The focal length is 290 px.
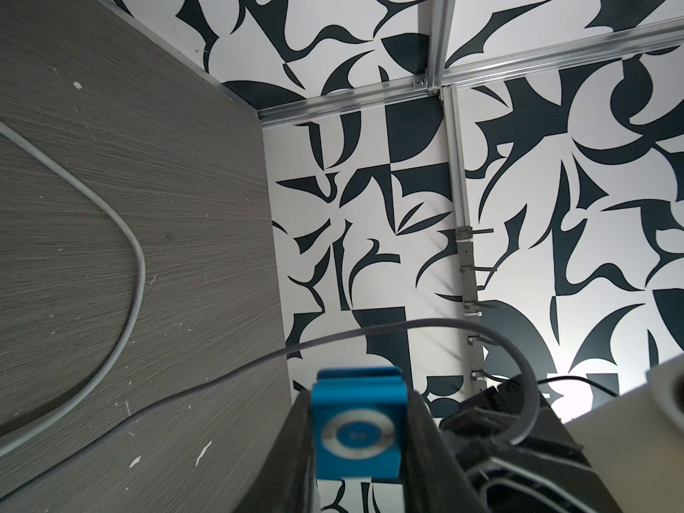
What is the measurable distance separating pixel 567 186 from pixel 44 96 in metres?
0.84

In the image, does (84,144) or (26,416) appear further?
(84,144)

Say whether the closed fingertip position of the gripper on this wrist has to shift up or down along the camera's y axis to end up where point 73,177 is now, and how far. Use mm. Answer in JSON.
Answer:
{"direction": "up", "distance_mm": 122}

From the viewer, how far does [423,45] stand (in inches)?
21.03

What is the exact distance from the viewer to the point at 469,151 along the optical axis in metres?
0.64

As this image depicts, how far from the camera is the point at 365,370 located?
8.1 centimetres

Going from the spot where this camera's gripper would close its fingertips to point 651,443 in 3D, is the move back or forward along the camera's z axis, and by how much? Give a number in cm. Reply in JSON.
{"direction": "forward", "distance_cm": 2.0}

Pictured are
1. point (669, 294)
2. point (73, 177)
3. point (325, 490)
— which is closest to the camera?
point (325, 490)

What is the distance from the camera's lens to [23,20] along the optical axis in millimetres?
270

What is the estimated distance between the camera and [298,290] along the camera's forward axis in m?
0.78

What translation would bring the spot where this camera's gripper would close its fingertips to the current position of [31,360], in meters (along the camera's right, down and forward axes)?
(-0.270, 0.035, 0.164)

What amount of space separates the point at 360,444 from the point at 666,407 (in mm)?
137

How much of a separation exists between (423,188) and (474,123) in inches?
6.85

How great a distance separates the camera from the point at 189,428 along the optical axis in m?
0.42

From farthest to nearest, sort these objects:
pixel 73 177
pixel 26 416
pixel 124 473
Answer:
1. pixel 124 473
2. pixel 73 177
3. pixel 26 416

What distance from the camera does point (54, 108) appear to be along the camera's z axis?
0.29 metres

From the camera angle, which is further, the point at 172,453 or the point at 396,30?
the point at 396,30

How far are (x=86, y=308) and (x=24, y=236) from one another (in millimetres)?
79

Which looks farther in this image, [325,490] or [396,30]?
[396,30]

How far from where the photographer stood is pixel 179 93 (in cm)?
45.1

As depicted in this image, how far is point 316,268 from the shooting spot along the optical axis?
2.492 feet

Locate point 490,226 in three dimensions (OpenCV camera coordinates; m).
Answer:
(0.342, -0.065, 0.642)

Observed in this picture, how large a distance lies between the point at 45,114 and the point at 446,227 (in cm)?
65.8

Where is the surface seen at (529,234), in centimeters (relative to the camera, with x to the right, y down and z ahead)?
(42.3, -4.6, 62.4)

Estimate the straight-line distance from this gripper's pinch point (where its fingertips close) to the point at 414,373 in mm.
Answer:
685

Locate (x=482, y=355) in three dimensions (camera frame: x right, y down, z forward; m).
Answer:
(0.322, 0.212, 0.650)

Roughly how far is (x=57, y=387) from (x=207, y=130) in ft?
1.29
